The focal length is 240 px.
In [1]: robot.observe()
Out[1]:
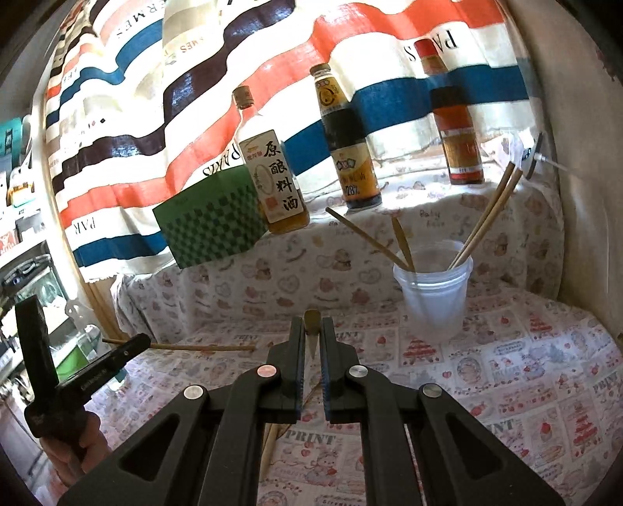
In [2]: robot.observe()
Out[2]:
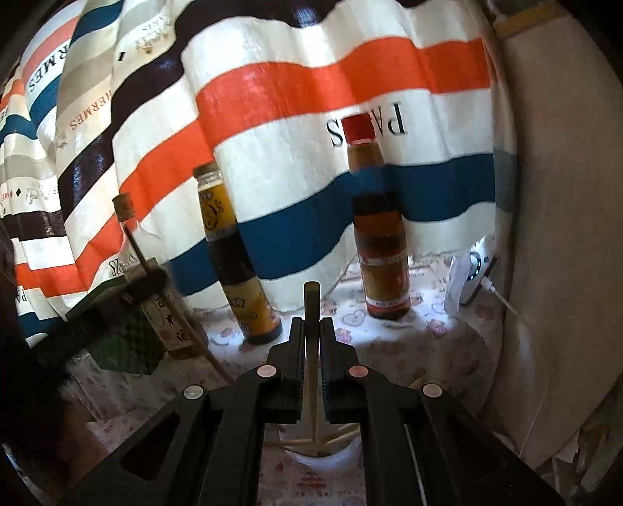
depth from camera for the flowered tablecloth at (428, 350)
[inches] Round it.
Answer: 11 inches.
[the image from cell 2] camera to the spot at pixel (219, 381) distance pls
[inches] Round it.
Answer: 12 inches.
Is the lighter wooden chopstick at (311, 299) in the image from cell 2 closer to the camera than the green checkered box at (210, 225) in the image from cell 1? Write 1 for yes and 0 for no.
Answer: 1
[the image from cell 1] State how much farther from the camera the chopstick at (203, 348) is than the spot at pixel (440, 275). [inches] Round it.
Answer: 7 inches.
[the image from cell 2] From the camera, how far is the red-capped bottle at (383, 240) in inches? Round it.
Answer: 11 inches.
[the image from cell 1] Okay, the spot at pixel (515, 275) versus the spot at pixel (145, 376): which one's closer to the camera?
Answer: The spot at pixel (515, 275).
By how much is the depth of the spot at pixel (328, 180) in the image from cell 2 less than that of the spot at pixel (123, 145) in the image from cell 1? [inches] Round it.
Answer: 6 inches.
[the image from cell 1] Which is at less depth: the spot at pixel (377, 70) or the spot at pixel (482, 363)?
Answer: The spot at pixel (482, 363).
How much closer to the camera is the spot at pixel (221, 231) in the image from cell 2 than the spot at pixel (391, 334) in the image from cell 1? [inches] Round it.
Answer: 2 inches.
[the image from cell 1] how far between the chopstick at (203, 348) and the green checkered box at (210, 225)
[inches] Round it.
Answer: 9 inches.
